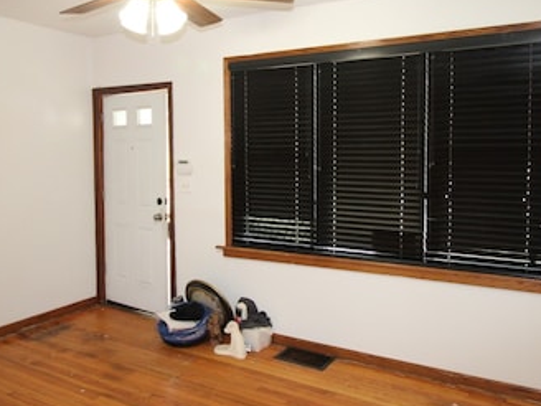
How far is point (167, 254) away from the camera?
431cm

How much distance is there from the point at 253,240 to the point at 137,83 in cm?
182

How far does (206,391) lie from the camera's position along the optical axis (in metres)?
3.07

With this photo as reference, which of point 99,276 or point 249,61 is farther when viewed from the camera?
point 99,276

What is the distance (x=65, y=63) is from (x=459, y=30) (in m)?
3.43

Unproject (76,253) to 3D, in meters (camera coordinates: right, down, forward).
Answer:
(-1.88, 0.48, 4.55)

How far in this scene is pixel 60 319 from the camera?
4.37 m

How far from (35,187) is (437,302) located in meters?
3.45

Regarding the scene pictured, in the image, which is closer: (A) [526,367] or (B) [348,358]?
(A) [526,367]

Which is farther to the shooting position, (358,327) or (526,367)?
(358,327)

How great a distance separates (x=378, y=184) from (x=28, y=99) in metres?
3.07

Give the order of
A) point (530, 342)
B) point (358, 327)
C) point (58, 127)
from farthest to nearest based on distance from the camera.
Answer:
point (58, 127), point (358, 327), point (530, 342)

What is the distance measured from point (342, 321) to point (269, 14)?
242cm

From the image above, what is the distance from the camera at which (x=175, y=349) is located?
3.71 meters

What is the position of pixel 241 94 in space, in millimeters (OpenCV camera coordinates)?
(-237, -894, 3773)

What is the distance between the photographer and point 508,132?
286 centimetres

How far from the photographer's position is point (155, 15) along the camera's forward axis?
2162 mm

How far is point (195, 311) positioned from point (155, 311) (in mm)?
704

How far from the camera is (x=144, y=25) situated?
2.20 meters

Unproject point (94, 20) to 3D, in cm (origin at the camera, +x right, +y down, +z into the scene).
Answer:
(-148, -154, 383)

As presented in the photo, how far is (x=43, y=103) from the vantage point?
415 centimetres

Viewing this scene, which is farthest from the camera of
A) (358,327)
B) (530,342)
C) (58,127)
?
(58,127)

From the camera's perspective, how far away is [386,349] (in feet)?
11.1
